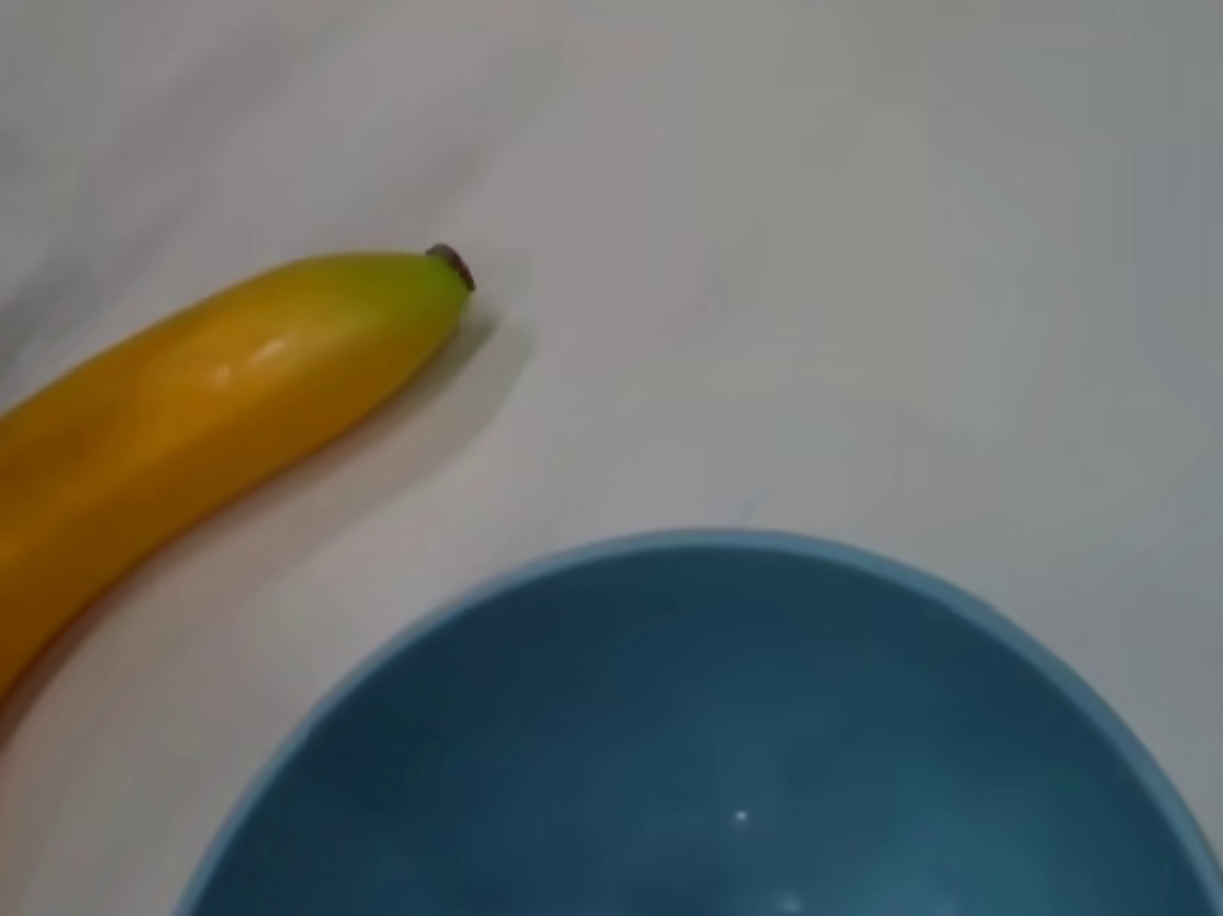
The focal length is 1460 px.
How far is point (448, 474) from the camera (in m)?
0.331
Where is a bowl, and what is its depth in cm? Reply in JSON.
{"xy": [723, 803], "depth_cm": 25.2}
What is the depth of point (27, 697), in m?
0.331
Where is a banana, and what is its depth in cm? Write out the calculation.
Location: (196, 416)
Opposite edges: (121, 341), (243, 497)
Span in pixels = sqrt((243 - 121)^2 + (497 - 341)^2) = 198 px
Physical span: about 4.3 cm
Distance from the camera = focal length * physical span / span in pixels = 1460 * 4.3 / 198 = 31.7 cm
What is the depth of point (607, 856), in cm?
25.1
